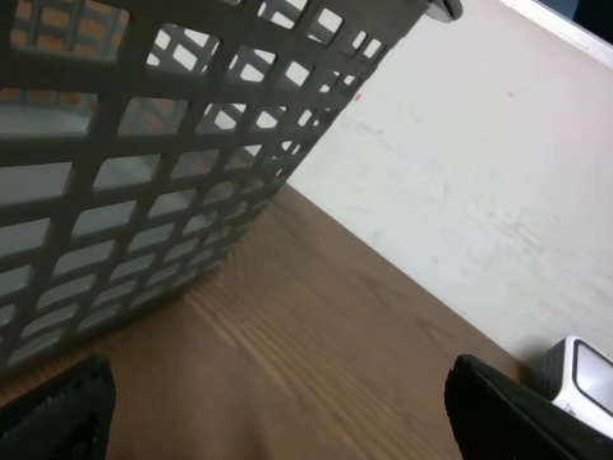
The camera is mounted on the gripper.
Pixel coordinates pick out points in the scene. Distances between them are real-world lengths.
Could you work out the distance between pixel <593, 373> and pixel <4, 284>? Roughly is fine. approx 0.60 m
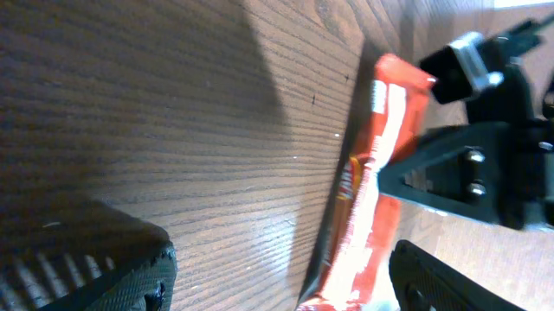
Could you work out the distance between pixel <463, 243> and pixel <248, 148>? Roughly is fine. approx 0.96 m
